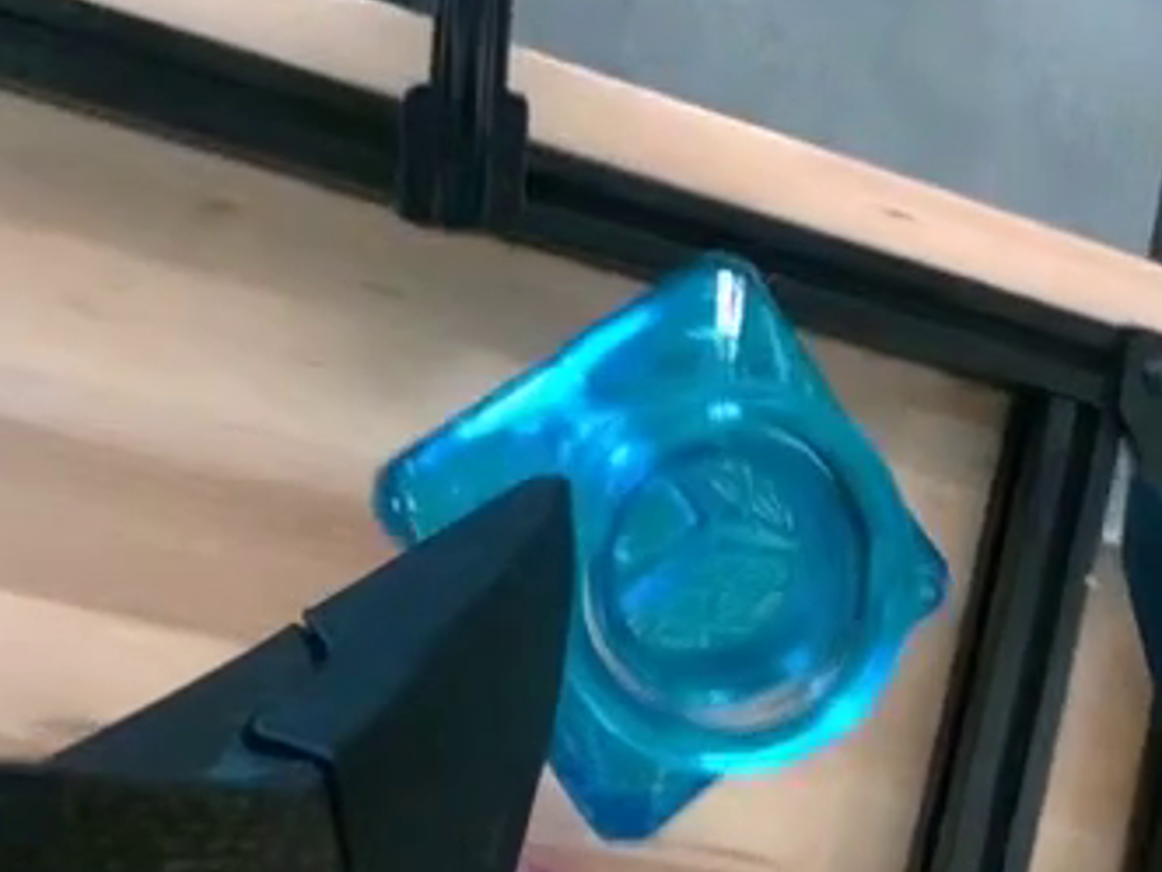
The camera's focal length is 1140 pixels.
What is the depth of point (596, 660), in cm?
12.6
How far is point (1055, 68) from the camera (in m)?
1.275
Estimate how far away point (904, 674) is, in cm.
26.7
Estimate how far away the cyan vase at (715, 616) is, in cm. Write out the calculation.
Actual size ≈ 5.5 cm
Opposite edges: (546, 362), (808, 755)
Size in pixels = √((808 − 546)² + (755 − 362)²) = 472 px
Depth = focal length × actual size ÷ size in pixels = 1140 × 5.5 ÷ 472 = 13.3 cm
